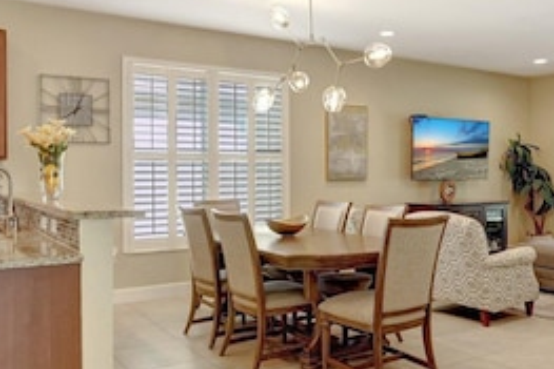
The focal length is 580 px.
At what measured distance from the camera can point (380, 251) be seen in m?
3.53

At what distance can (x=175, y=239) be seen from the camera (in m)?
5.96

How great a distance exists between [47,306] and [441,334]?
3.15m

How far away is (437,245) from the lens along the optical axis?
3456 mm

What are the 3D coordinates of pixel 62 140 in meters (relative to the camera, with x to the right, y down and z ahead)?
(-1.31, -0.27, 3.61)

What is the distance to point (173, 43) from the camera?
5.90m

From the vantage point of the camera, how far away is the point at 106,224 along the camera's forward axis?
272 centimetres

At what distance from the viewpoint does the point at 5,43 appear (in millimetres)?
4826

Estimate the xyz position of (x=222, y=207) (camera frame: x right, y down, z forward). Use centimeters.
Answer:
(-48, 21, 518)

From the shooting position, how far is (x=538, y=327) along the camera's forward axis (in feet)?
15.5

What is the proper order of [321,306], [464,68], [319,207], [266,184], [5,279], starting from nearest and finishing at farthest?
[5,279] → [321,306] → [319,207] → [266,184] → [464,68]

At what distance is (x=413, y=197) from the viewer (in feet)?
25.6

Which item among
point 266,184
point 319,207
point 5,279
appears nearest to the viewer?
point 5,279

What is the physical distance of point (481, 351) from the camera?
413 cm

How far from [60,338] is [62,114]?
3190 millimetres

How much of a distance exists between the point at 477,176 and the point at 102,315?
686 cm

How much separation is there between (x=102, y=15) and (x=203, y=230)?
2.60 metres

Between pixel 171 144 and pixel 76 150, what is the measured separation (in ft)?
3.03

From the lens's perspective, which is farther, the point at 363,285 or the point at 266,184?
the point at 266,184

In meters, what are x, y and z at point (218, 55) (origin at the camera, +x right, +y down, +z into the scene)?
(-0.61, -1.37, 6.17)

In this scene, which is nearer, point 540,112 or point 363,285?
point 363,285

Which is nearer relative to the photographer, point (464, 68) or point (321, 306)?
point (321, 306)

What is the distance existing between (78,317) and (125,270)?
10.4 ft
